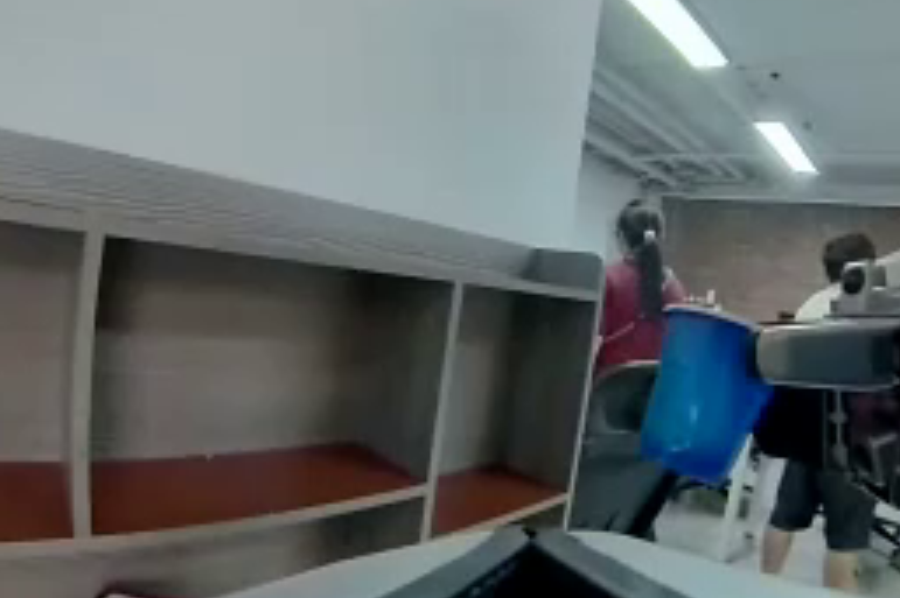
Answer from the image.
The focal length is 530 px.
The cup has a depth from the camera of 23.4 centimetres.
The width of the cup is 5.1 centimetres.
